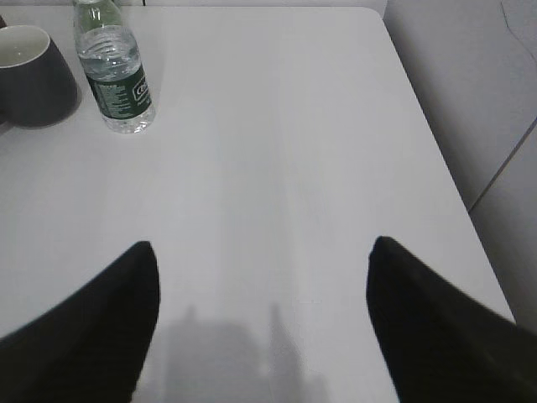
<question>How far and in which direction is the bottle from the gripper's fingertips? Give it as x, y, z in centimeters using camera axes x right, y down, z forward.</question>
<answer>(-15.2, -15.7, 26.9)</answer>
<question>Output the position of the black cup minus the position of the fingertips, along camera axes x right, y down, z forward, in centimeters.</question>
<answer>(-23.3, -12.8, 29.8)</answer>
